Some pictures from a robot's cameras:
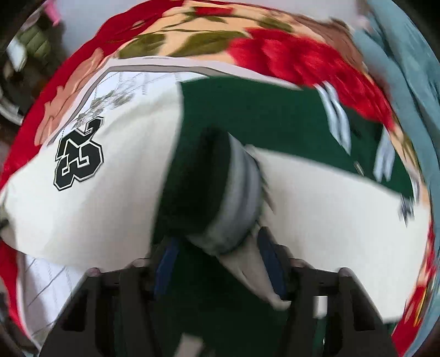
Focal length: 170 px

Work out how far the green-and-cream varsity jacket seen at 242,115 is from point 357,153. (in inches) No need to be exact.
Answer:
7 in
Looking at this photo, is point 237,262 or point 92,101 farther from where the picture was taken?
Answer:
Point 92,101
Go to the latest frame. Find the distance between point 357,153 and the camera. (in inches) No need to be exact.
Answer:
7 in
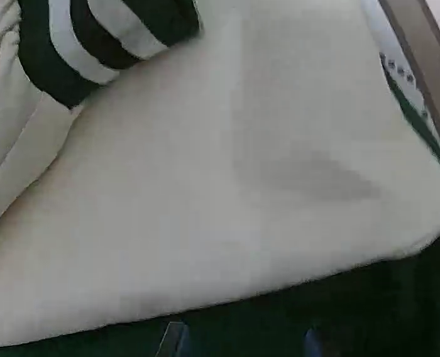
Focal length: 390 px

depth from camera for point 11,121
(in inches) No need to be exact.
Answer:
7 in
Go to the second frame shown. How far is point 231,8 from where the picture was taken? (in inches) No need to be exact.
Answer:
7 in
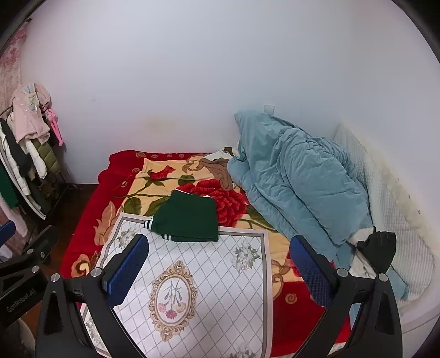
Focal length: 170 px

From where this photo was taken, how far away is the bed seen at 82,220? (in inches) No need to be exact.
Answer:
33 in
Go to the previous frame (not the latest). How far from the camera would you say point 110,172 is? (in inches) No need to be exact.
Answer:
7 in
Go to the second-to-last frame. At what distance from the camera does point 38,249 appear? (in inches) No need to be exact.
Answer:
6 in
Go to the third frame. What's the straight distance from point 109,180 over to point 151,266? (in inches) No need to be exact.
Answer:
32 in
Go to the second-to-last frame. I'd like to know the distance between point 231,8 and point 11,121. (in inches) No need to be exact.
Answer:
5 in
